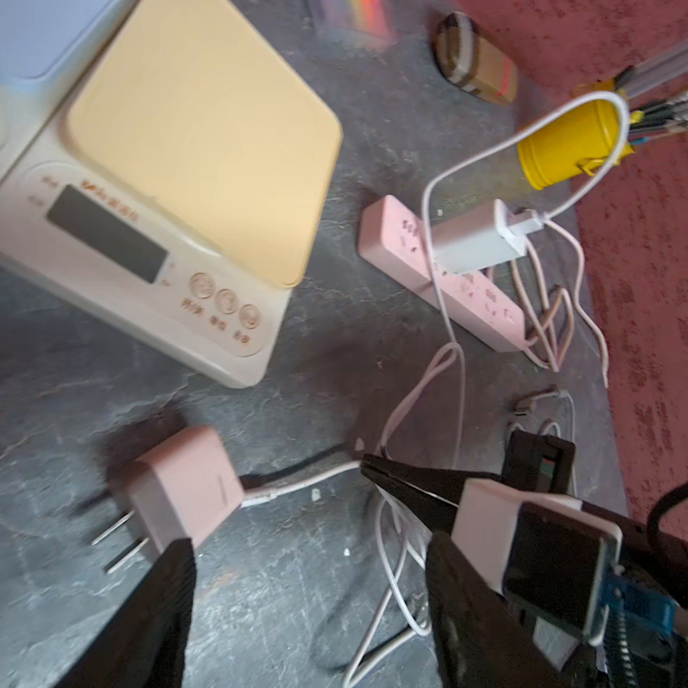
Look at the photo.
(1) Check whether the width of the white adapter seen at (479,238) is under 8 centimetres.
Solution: Yes.
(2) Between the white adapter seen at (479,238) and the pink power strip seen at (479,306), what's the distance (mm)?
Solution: About 91 millimetres.
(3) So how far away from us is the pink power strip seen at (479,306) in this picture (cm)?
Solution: I'd estimate 36.6 centimetres.
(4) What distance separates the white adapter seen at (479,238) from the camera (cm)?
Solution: Estimated at 29.1 centimetres.
